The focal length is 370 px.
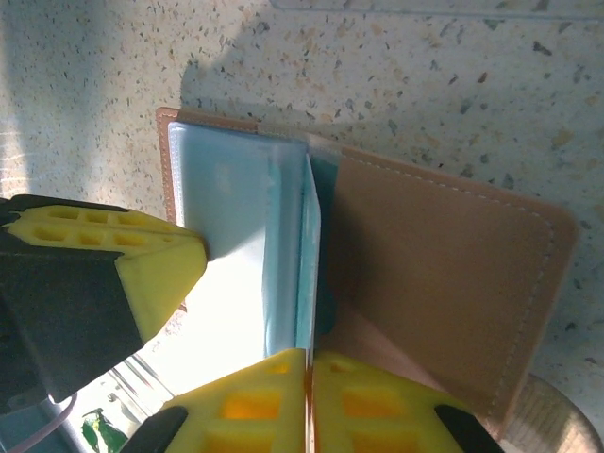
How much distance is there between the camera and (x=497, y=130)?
0.086 metres

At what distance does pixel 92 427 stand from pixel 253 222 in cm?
34.0

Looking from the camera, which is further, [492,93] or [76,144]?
[76,144]

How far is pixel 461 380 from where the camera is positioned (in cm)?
10.1

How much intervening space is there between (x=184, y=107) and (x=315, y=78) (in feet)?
0.233

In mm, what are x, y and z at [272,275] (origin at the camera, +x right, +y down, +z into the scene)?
(-10, 15, 123)

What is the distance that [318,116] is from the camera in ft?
0.382

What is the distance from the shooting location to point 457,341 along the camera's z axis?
0.098m

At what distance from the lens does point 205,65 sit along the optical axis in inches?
5.61

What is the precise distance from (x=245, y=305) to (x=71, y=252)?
0.063 meters

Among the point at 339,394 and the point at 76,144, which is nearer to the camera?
the point at 339,394

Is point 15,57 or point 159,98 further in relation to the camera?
point 15,57

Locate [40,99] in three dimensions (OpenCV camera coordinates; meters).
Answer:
(-0.187, -0.093, 0.259)

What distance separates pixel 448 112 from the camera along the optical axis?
0.092 metres

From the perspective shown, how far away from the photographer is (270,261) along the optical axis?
122mm

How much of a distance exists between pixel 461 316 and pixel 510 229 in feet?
0.085

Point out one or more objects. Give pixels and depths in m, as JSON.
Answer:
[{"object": "brown card holder", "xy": [444, 274], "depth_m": 0.096}]

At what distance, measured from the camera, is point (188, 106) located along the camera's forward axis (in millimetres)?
156
